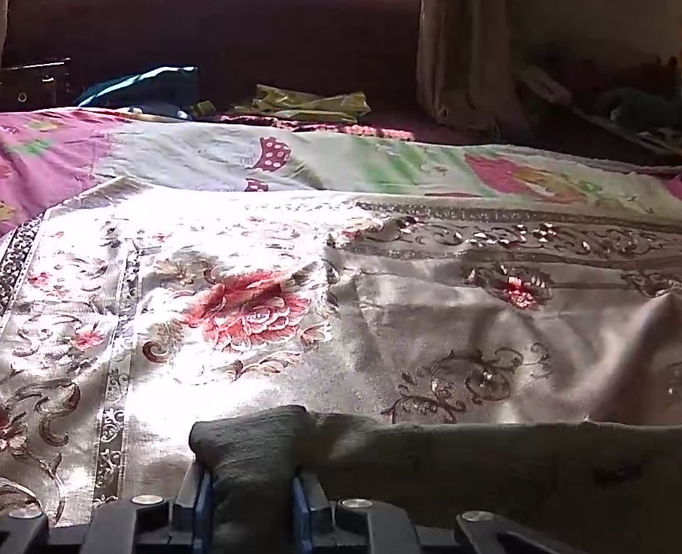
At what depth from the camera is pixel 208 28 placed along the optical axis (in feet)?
5.49

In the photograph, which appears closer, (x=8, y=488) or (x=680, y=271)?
(x=8, y=488)

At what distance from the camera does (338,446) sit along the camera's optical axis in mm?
160

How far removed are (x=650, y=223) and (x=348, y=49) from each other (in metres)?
1.32

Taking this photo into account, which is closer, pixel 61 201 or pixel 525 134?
pixel 61 201

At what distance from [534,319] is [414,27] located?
1.62m

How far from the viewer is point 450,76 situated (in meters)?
1.85

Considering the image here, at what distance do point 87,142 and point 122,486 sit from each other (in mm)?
673

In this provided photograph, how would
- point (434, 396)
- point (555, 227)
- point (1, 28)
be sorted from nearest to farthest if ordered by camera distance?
point (434, 396) < point (555, 227) < point (1, 28)

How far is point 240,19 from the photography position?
1.69 m

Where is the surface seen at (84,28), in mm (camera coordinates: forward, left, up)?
(1553, 786, 836)

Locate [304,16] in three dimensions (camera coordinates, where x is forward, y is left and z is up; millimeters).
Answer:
(1744, 91, 879)

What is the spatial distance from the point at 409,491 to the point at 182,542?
9.1 centimetres

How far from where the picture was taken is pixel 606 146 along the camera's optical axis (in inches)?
61.02

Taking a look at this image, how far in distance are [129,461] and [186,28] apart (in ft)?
5.57

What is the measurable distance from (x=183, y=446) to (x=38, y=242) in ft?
0.96

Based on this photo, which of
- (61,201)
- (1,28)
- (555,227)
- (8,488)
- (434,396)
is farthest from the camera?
(1,28)

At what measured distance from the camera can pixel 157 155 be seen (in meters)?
0.74

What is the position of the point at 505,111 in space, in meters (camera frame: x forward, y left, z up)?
(1.874, -0.595, 0.589)

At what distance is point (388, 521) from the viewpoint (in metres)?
0.09

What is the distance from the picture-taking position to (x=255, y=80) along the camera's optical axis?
5.795 feet

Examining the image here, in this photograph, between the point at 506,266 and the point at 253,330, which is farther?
the point at 506,266

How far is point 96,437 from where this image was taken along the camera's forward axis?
284 mm
